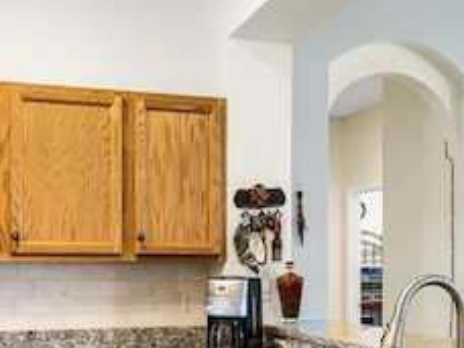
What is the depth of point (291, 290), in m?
3.42
